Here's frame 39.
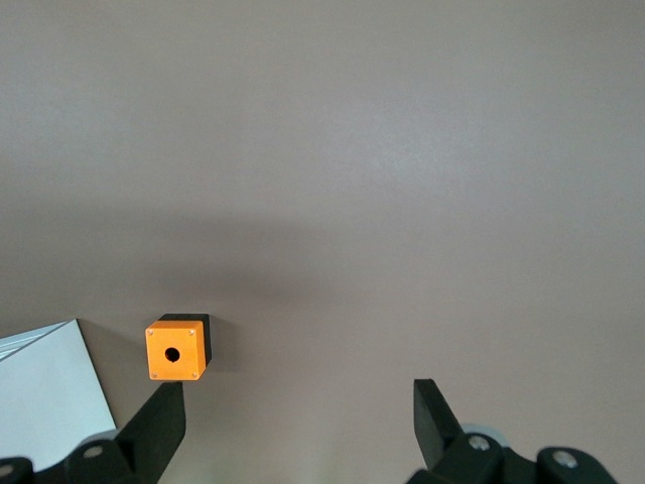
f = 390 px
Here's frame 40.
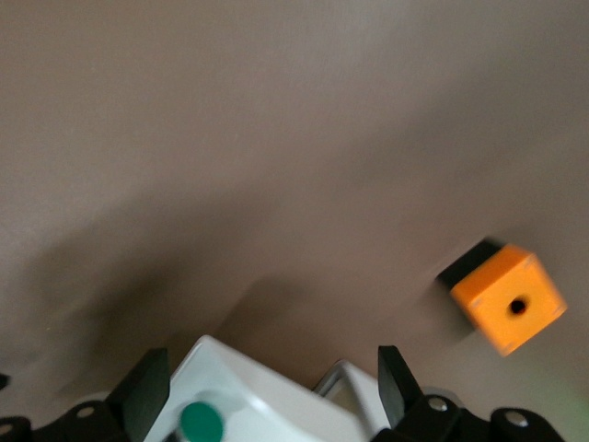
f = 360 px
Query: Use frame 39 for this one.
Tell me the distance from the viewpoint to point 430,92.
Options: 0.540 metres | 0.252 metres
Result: 0.540 metres
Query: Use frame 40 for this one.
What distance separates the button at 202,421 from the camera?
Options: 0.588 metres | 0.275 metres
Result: 0.275 metres
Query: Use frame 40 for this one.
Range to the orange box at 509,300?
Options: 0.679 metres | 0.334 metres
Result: 0.334 metres
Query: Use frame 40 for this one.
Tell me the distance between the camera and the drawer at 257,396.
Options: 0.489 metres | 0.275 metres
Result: 0.275 metres
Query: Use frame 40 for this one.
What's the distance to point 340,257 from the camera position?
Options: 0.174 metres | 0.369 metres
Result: 0.369 metres
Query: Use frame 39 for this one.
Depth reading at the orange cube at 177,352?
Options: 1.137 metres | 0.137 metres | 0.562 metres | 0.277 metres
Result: 0.562 metres
